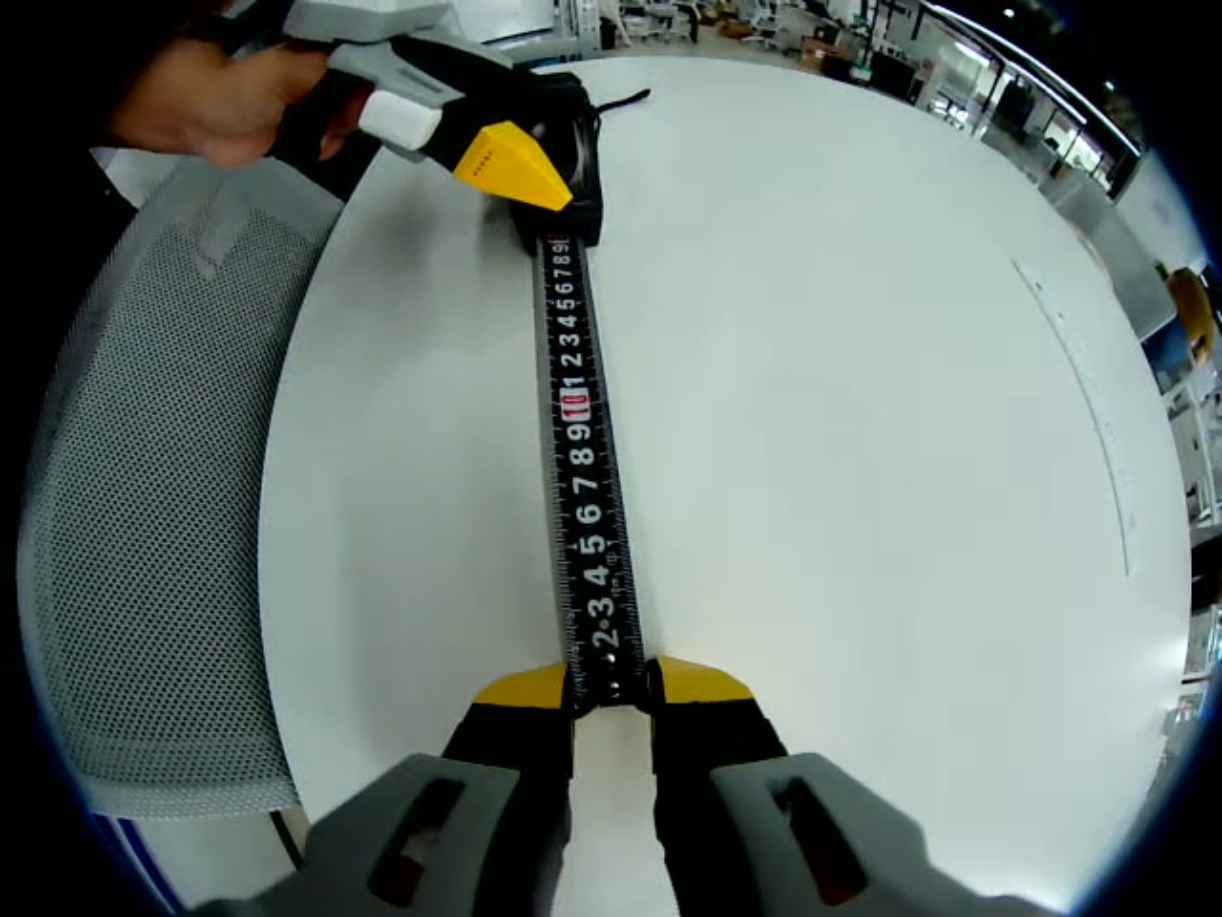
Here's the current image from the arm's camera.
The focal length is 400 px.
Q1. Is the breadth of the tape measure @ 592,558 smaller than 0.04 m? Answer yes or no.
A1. Yes

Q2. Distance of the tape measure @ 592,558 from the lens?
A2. 12.2 cm.

